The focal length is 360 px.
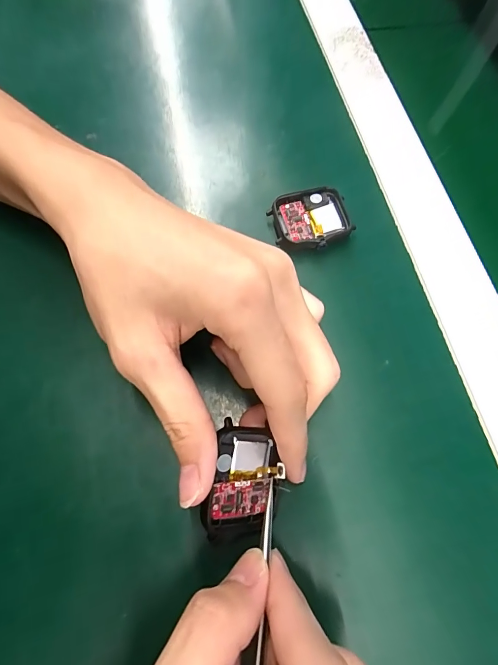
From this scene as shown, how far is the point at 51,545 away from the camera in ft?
0.550

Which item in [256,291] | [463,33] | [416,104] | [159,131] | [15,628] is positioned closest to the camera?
[256,291]

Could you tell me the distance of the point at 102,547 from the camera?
16.8cm

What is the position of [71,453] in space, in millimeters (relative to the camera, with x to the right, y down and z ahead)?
(-89, 61, 182)

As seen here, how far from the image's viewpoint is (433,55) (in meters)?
0.689

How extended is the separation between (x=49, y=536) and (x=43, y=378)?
0.255 feet

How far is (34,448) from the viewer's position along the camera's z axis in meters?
0.182

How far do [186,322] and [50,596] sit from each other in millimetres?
136

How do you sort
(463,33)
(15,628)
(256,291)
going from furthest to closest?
(463,33), (15,628), (256,291)

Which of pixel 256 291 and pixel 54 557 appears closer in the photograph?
pixel 256 291

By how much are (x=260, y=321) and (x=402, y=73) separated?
0.848 m

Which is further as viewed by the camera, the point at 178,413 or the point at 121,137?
the point at 121,137

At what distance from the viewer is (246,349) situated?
0.439 ft

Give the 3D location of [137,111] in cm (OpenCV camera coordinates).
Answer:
(-8.1, -16.0, 26.5)

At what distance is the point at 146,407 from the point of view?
0.624 ft

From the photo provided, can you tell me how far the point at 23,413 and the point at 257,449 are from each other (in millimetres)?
124

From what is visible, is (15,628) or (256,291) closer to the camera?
(256,291)

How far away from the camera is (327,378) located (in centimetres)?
15.8

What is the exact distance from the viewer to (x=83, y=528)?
170 millimetres

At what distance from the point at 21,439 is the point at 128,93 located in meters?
0.251

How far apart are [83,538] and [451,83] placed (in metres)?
0.953

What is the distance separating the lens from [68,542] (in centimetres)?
16.8

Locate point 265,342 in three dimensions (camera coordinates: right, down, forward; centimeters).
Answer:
(0.6, 0.4, 13.3)
